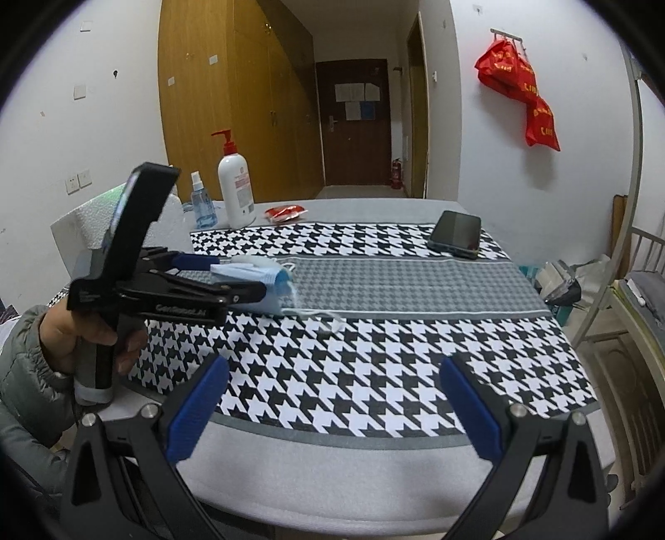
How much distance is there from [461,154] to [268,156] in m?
1.412

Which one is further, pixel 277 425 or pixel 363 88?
pixel 363 88

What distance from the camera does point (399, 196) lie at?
3.164m

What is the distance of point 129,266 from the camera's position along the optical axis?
0.129 m

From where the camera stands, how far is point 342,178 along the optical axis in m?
3.751

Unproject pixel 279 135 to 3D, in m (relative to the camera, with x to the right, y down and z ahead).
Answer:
(-0.468, -1.301, 1.946)

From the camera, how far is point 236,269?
240mm

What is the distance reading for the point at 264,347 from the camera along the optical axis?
0.217 metres

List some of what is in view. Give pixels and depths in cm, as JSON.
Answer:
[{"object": "masks", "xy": [279, 281], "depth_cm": 23.1}]

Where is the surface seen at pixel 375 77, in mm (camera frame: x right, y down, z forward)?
(604, -2958, 2734)

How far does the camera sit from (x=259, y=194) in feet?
5.629

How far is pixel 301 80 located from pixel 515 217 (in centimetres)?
272.5

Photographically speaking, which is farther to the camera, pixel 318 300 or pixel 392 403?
pixel 318 300

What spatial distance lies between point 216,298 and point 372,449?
14.4cm

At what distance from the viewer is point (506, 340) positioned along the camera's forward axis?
19.3 centimetres

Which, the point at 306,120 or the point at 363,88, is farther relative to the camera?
the point at 363,88

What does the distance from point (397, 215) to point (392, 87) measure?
362.2cm

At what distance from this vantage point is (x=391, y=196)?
10.429ft
